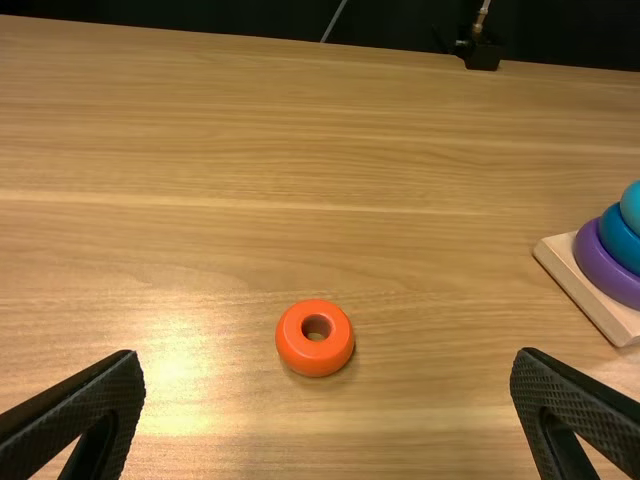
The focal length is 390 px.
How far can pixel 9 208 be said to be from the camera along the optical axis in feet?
0.90

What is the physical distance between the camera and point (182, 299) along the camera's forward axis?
237 mm

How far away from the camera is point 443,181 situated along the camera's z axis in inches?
13.82

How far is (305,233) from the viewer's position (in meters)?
0.29

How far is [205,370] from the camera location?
8.18 inches

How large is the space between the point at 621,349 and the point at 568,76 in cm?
48.1

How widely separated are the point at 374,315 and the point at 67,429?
0.646 ft

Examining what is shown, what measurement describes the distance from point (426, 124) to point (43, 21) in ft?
1.67

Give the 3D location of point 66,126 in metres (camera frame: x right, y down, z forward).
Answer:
(-0.232, -0.101, 0.349)

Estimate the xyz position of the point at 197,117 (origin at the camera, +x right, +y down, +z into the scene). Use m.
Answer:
(-0.123, -0.118, 0.382)

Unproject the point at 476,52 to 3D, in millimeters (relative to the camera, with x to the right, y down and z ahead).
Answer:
(209, -254, 530)

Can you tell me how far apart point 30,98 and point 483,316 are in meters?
0.45

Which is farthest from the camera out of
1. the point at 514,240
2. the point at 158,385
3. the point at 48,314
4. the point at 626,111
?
the point at 626,111

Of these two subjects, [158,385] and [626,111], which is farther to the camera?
[626,111]

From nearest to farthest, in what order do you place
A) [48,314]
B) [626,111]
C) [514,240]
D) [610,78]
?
[48,314], [514,240], [626,111], [610,78]

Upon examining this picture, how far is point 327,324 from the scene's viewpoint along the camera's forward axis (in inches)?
8.54

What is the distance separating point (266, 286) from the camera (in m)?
0.25

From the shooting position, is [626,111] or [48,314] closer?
[48,314]

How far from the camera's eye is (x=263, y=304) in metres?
0.24

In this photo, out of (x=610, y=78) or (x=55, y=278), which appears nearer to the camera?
(x=55, y=278)

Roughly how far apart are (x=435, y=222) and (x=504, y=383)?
0.434 ft

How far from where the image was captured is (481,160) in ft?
1.25

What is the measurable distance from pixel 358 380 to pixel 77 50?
0.49 metres
